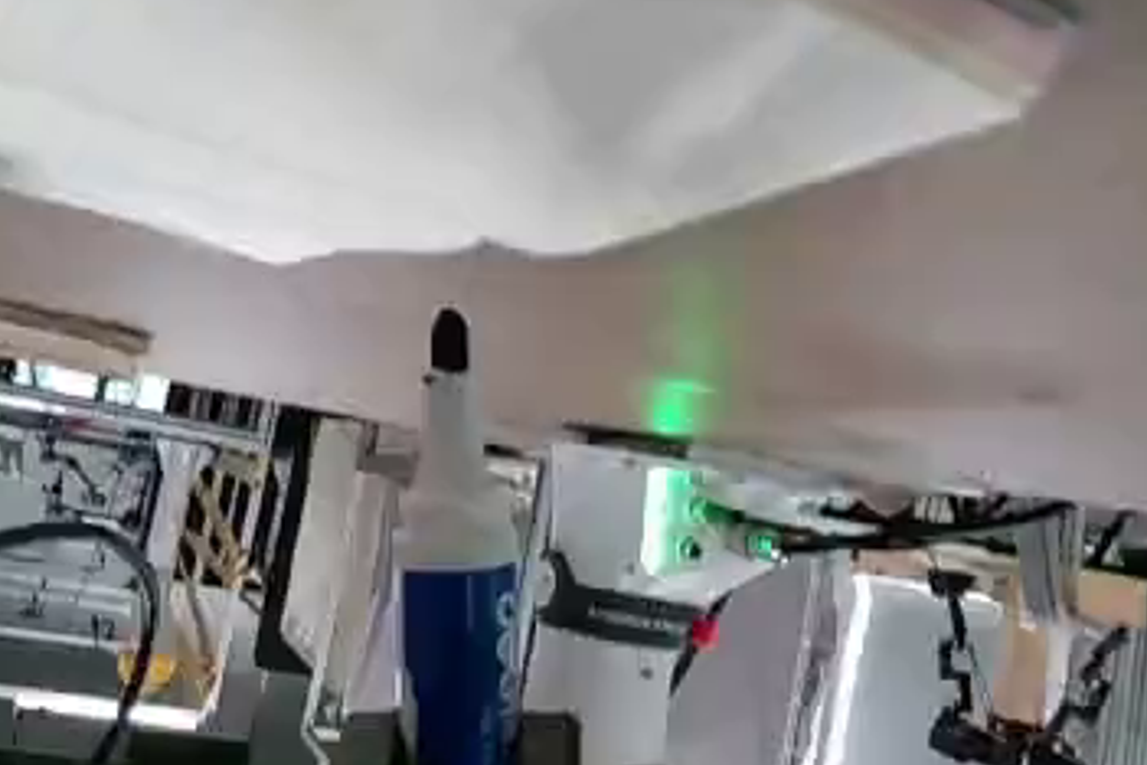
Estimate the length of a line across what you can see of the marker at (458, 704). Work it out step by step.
Physical size ≈ 1.2 cm
Opposite edges: (406, 704), (514, 704)
Apparent size = 514 - 406 = 108 px
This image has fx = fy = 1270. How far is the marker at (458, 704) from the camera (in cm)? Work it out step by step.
Distance = focal length * physical size / apparent size = 1270 * 1.2 / 108 = 14.1 cm
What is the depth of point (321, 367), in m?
0.841
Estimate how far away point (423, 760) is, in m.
0.141
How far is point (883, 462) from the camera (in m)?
0.727
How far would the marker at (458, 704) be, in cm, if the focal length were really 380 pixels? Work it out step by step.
Distance = focal length * physical size / apparent size = 380 * 1.2 / 108 = 4.2 cm
